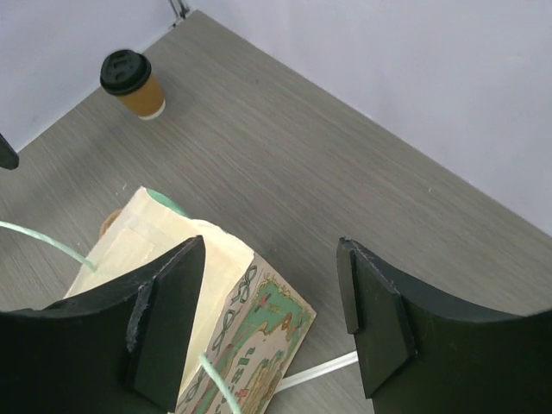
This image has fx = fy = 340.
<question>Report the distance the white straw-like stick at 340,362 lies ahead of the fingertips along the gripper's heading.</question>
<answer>Around 4.0 cm</answer>
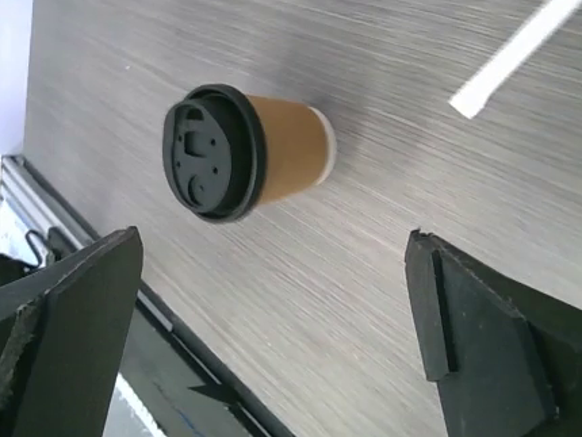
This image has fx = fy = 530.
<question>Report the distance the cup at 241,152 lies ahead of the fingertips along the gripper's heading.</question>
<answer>Around 12.9 cm</answer>
